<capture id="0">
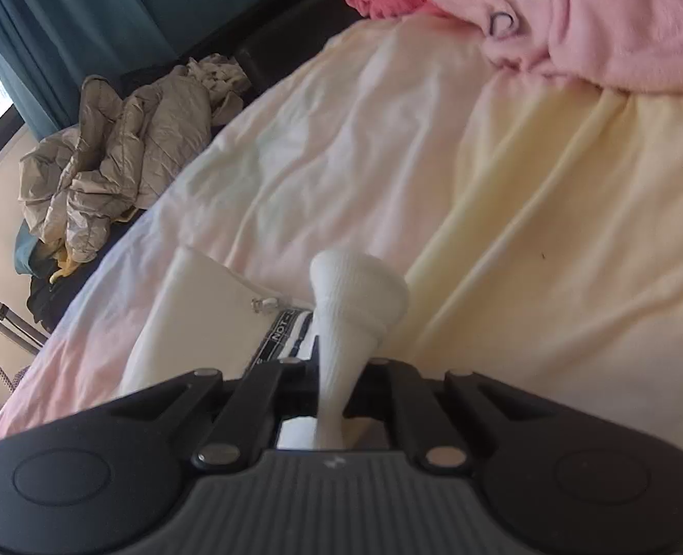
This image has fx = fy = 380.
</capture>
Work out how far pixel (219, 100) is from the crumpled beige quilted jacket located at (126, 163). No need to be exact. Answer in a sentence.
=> A string stretched from pixel (219, 100) to the crumpled beige quilted jacket located at (126, 163) would measure 30 centimetres.
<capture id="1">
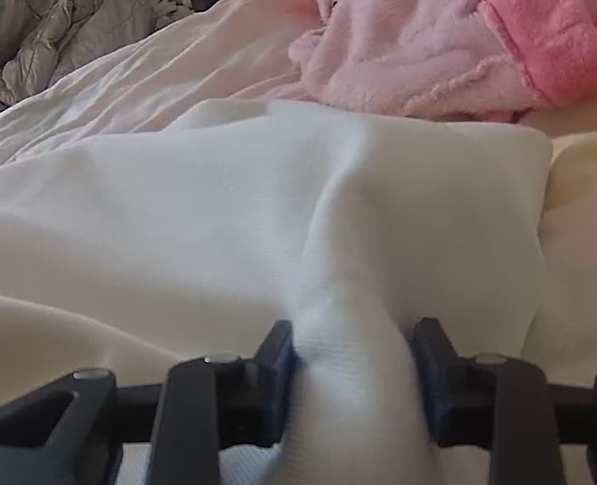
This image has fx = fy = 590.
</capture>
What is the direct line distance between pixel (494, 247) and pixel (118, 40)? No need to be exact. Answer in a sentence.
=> The real-world distance between pixel (494, 247) and pixel (118, 40) is approximately 111 centimetres.
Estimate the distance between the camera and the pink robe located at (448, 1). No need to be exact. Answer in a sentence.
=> The depth of the pink robe located at (448, 1) is 29 centimetres.
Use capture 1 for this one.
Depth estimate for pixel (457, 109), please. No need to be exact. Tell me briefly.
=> Pixel (457, 109) has a depth from the camera of 28 centimetres.
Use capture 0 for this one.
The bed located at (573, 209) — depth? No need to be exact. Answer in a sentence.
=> The bed located at (573, 209) lies at roughly 19 centimetres from the camera.
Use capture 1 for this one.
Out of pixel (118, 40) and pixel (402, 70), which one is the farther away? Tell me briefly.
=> For pixel (118, 40) versus pixel (402, 70), the deeper object is pixel (118, 40).
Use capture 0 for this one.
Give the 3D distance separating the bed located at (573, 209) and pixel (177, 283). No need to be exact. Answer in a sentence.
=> Taking depth into account, the bed located at (573, 209) and pixel (177, 283) are 25 centimetres apart.
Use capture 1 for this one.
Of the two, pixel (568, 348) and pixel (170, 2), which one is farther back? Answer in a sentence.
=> Between pixel (568, 348) and pixel (170, 2), the object deeper in the scene is pixel (170, 2).
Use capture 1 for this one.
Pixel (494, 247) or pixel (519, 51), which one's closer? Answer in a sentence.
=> Checking pixel (519, 51) against pixel (494, 247), the one with less depth is pixel (494, 247).
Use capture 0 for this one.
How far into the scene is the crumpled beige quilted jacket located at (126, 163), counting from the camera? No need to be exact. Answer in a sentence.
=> The z-distance from the camera to the crumpled beige quilted jacket located at (126, 163) is 79 centimetres.
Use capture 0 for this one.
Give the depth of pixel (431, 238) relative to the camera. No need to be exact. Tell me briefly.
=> Along the camera's viewing axis, pixel (431, 238) is 22 centimetres out.
